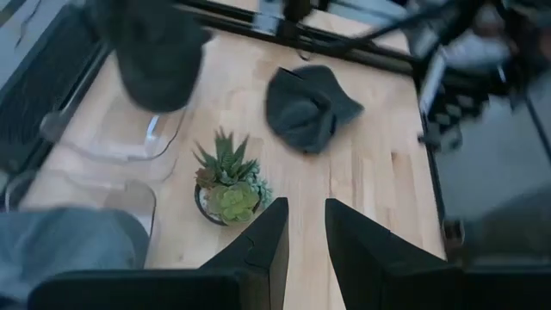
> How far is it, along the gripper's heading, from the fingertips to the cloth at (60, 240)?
0.130 metres
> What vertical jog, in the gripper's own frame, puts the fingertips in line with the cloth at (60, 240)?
0.113 metres down
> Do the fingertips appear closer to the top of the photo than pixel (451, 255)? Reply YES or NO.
YES
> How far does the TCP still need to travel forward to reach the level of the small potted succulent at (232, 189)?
0.275 metres
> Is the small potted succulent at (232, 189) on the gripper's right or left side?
left
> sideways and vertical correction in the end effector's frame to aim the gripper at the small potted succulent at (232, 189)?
0.078 metres left, 0.129 metres down
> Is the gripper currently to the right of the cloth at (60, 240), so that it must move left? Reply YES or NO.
YES
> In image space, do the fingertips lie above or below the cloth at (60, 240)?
above
